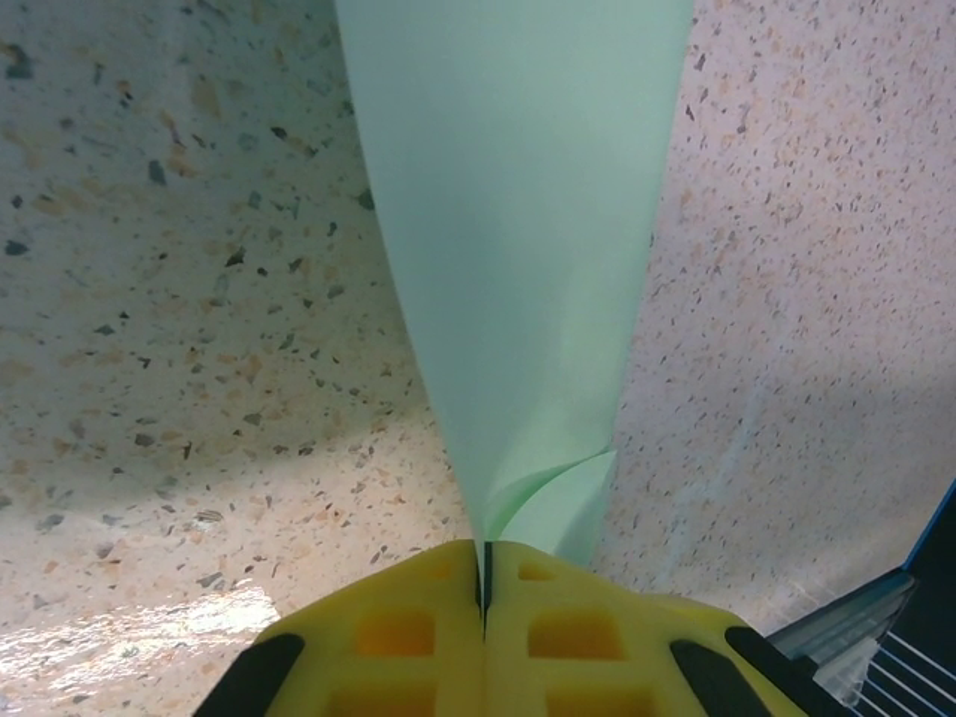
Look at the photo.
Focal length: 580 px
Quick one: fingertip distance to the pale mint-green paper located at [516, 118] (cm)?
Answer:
7.8 centimetres
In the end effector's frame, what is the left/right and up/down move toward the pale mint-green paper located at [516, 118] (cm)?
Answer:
right by 0.5 centimetres, up by 6.4 centimetres
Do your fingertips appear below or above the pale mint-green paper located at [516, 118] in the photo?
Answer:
below
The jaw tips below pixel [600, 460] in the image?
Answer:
yes
